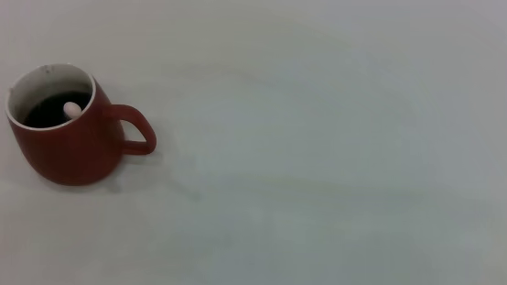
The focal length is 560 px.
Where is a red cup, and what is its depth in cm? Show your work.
Location: (68, 146)
Edges: (21, 150), (109, 102)
Apparent size = √((109 − 21)² + (150 − 102)²) = 100 px
True size ≈ 9.1 cm
Depth = focal length × true size ÷ apparent size = 560 × 9.1 ÷ 100 = 51.0 cm
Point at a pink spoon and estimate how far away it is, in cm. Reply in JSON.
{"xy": [70, 109], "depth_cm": 52.5}
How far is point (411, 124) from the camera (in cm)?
60.6
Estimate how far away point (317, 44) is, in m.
0.659
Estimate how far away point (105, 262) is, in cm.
52.1
